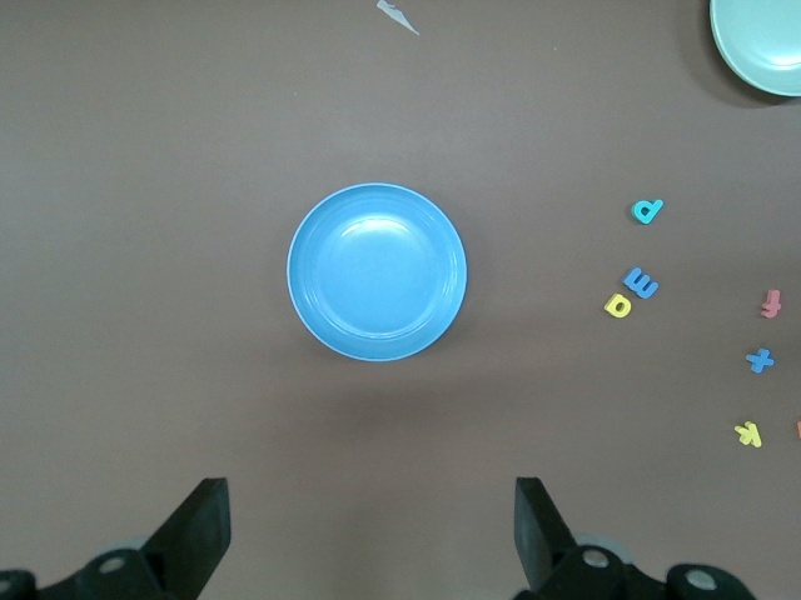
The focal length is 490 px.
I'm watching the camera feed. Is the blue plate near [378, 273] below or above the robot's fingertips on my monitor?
Above
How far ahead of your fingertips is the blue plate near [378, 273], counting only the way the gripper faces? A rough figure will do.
40 cm
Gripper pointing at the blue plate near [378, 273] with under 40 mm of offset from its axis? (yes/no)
No
